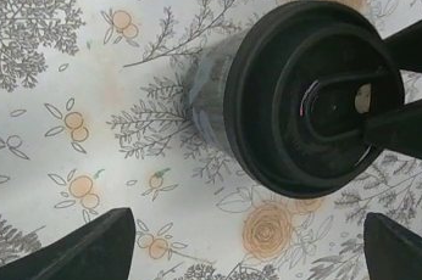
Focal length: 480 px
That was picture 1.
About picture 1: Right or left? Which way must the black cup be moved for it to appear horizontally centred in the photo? left
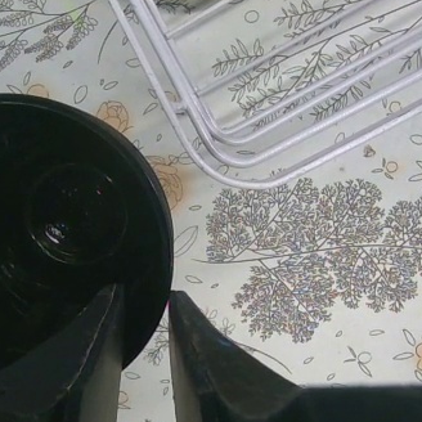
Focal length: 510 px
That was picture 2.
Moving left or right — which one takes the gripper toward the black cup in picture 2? left
